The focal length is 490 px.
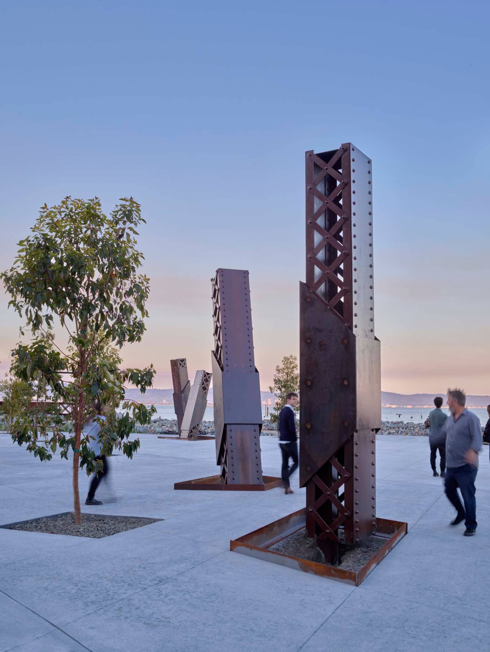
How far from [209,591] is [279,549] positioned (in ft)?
5.01

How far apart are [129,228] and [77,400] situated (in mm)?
2295

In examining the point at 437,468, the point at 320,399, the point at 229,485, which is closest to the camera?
the point at 320,399

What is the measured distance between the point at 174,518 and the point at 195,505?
0.93 meters

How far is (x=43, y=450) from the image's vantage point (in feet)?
18.7

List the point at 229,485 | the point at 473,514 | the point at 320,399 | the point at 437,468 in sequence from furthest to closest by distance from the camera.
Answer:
the point at 437,468 > the point at 229,485 > the point at 473,514 > the point at 320,399

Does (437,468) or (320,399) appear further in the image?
(437,468)

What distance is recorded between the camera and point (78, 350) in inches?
253

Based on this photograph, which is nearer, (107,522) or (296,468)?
(107,522)

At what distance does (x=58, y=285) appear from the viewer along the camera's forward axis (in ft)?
19.4

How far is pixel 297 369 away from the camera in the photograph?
28.0 m

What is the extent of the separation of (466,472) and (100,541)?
4.41 meters

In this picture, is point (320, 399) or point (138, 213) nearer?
point (320, 399)

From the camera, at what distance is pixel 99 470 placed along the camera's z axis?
7.27m

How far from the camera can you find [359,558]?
5.10 m

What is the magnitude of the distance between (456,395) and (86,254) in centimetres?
502

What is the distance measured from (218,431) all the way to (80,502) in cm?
293

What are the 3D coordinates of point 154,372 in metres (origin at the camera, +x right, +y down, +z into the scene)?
(-1.13, 0.59, 6.12)

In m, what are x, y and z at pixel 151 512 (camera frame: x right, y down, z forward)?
(-1.33, 2.66, 6.99)

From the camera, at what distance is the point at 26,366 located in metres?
5.52

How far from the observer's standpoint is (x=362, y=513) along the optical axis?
5305 millimetres

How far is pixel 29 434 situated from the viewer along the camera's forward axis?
564 cm

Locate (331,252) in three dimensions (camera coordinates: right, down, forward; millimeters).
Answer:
(972, -826, 5543)
